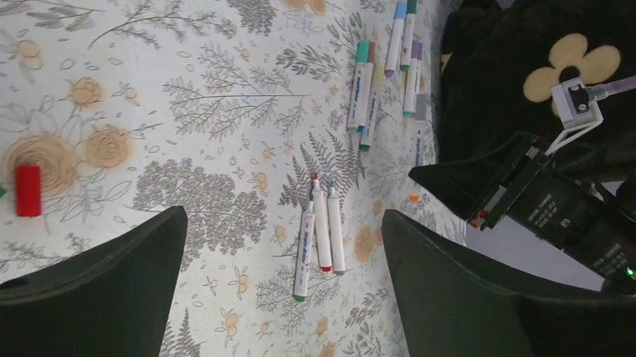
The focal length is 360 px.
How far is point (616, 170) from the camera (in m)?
0.52
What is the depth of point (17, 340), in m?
0.06
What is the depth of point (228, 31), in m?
0.32
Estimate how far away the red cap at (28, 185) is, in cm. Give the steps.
Real size ~ 3.0 cm
Edge pixels: (28, 165), (28, 216)
Size in the image = 216 - 165 = 51 px
Depth = focal length * real size / size in the image = 360 * 3.0 / 51 = 21.2 cm
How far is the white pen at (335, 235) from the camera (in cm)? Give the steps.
Real size ~ 10.9 cm
Edge pixels: (331, 181), (339, 274)
Size in the image = sqrt((339 - 331)**2 + (274 - 181)**2) = 93 px
Depth = focal length * real size / size in the image = 360 * 10.9 / 93 = 42.2 cm
